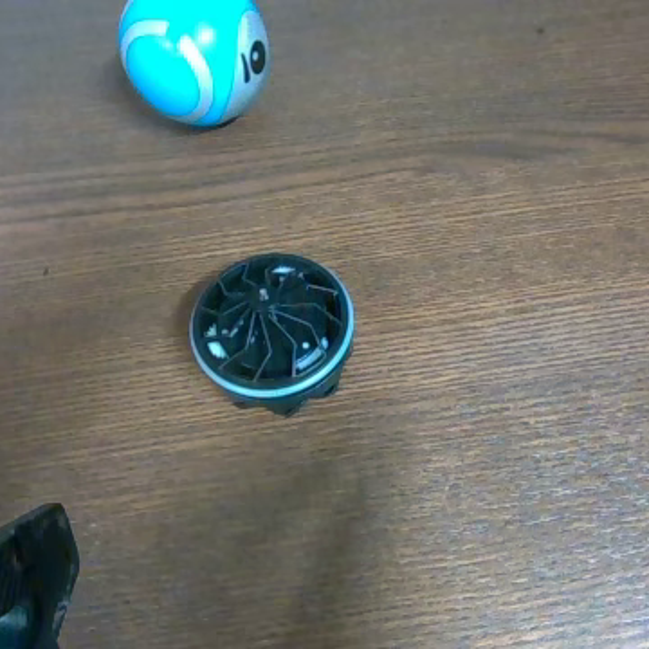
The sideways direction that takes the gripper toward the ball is left.
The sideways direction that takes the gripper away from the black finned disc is right.
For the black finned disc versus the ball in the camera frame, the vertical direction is down.
